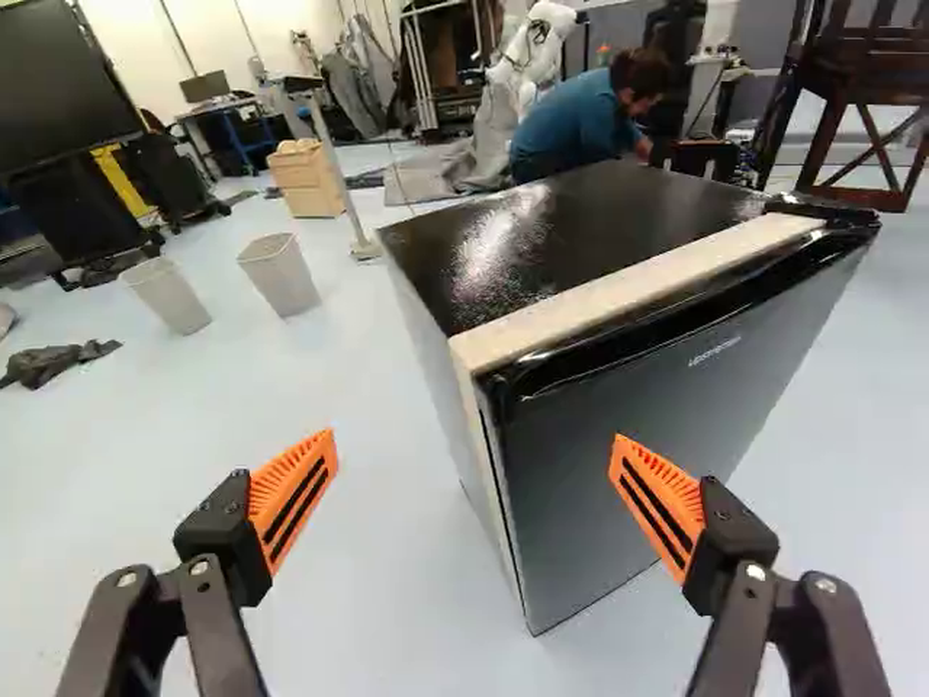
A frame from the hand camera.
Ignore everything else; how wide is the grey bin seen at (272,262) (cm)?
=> 26.7 centimeters.
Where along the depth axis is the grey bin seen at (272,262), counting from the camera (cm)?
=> 172.7 centimeters.
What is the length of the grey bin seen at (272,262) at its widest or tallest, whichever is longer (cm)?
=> 43.4 centimeters.
